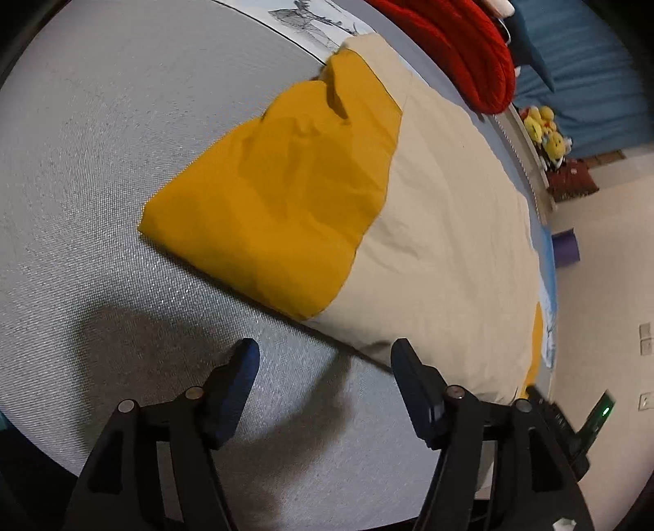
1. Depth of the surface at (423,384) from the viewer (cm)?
8.0 cm
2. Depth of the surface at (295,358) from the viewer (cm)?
13.2 cm
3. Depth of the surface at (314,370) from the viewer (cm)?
13.7 cm
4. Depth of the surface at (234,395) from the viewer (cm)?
7.9 cm
